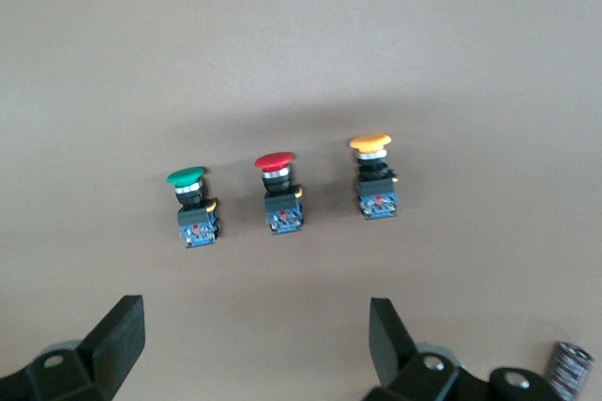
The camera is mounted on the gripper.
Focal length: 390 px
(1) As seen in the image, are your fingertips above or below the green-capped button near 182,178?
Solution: In the image, the fingertips are below the green-capped button near 182,178.
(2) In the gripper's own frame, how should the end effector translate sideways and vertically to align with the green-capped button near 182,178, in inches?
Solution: It's 3.5 in left and 0.9 in up.
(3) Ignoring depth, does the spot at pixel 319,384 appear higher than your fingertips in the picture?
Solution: No.
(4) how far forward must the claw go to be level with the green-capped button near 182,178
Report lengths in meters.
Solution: 0.224 m in the pointing direction.
